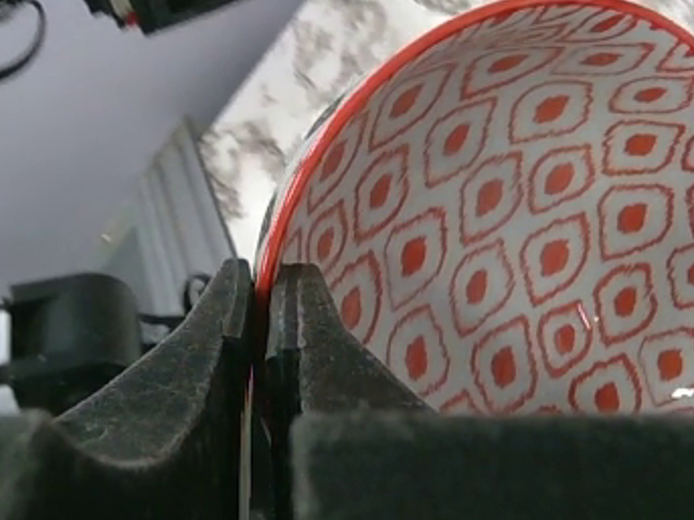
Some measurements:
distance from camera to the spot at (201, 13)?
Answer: 24.4 centimeters.
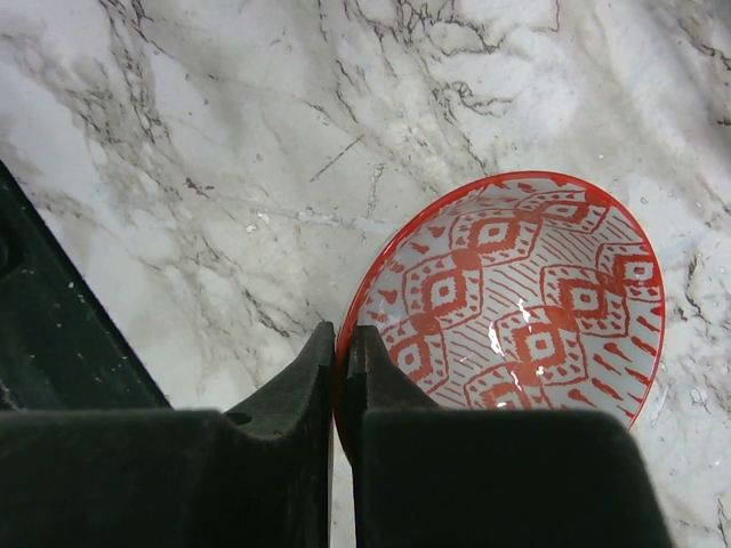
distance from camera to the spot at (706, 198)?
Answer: 19.5 centimeters.
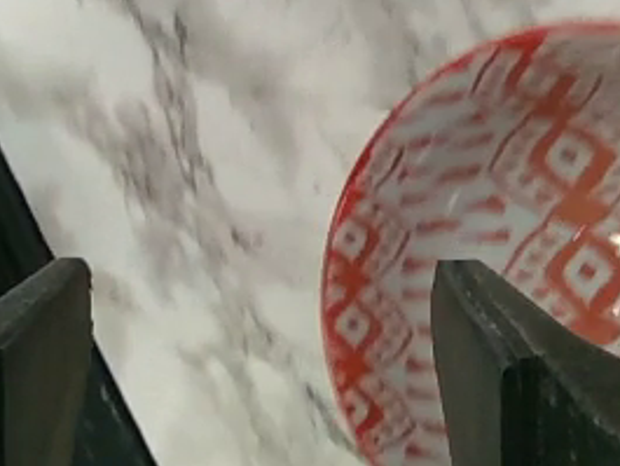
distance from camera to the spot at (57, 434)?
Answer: 12.8 centimeters.
